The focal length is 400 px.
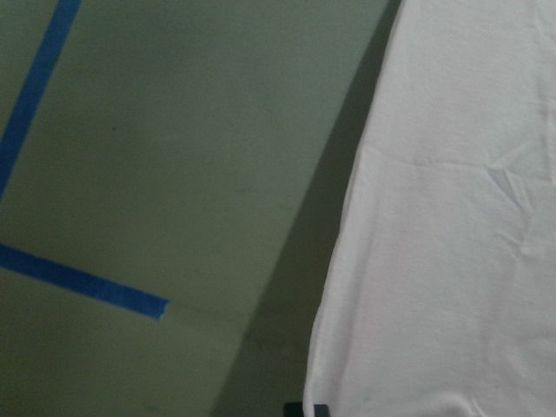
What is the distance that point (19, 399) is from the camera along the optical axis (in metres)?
0.183

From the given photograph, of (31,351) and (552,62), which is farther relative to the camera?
(552,62)

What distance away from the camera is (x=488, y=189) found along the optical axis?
20.2 centimetres

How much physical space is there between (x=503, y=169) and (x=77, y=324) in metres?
0.219

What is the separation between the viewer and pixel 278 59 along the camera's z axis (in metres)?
0.201

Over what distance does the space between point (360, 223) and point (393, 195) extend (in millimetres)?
22

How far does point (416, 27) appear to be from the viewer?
0.205 metres

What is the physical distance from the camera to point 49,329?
0.186m

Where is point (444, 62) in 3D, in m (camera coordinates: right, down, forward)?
(0.084, -0.075, 0.206)

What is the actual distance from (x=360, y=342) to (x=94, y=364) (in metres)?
0.124

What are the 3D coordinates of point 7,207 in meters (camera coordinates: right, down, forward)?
(-0.127, -0.002, 0.188)

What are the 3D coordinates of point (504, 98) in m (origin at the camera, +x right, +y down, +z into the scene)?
(0.116, -0.057, 0.206)

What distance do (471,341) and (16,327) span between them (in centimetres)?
21.5

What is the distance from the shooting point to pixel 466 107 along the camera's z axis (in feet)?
0.672

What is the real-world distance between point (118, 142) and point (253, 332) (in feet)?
0.364

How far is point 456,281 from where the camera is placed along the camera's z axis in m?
0.199

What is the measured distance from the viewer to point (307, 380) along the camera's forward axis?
0.178m

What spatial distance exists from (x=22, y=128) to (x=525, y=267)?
0.833 feet

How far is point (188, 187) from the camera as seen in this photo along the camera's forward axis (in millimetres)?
194
